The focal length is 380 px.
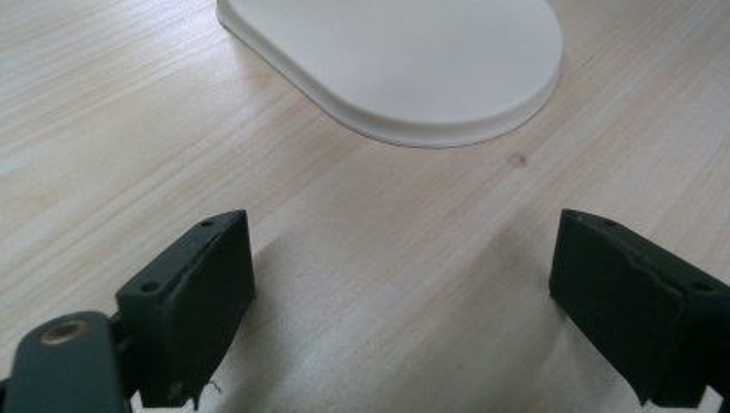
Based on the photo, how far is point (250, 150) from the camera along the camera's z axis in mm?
130

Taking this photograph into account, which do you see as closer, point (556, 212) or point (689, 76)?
point (556, 212)

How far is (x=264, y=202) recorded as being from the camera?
12.1cm

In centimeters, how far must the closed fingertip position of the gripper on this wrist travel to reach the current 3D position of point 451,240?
1.7

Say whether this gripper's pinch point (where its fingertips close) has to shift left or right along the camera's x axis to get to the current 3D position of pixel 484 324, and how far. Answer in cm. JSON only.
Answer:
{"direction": "right", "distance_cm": 2.3}

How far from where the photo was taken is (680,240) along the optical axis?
0.376 ft

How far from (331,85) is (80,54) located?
0.357ft

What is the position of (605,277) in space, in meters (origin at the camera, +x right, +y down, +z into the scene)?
(0.048, 0.014, 0.074)

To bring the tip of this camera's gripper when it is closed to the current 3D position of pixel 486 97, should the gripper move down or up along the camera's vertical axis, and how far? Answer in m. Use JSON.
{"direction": "up", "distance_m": 0.046}

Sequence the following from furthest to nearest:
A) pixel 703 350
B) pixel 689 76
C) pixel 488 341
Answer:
pixel 689 76, pixel 488 341, pixel 703 350

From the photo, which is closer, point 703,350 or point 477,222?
point 703,350

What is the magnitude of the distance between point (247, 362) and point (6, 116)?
5.19 inches

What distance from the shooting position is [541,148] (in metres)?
0.131

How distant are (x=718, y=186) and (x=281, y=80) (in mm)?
158

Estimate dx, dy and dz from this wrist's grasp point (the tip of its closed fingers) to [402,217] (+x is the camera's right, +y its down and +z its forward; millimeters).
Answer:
(2, -4, 5)

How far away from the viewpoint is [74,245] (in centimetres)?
11.3

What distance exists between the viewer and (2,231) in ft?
0.379

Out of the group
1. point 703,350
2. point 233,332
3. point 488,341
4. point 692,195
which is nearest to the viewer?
point 703,350

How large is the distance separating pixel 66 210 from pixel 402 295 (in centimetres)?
11.0

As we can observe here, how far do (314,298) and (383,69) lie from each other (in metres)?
0.085

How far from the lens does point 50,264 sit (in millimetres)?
111

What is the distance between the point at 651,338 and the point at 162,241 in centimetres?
12.3

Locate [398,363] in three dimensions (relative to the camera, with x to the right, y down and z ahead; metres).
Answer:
(0.009, 0.041, 0.098)

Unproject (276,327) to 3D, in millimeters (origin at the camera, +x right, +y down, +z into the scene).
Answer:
(-24, 33, 102)

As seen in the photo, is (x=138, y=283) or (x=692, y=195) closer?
(x=138, y=283)

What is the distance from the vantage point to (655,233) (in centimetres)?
11.6

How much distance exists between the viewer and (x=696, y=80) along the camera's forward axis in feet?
0.483
